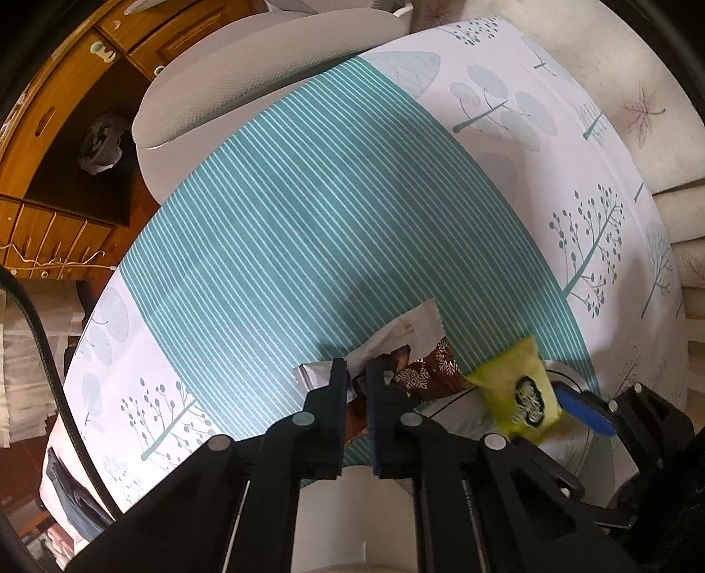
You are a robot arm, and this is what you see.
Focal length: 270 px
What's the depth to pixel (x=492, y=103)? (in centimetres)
13.2 centimetres.
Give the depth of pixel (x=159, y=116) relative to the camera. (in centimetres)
11.3 centimetres.
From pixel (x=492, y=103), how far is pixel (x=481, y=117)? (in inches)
0.9 inches.
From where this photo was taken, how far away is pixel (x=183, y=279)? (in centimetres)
13.9 centimetres.
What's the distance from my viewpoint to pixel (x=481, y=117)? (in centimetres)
13.2 centimetres.
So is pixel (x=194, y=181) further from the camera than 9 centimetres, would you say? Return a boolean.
True
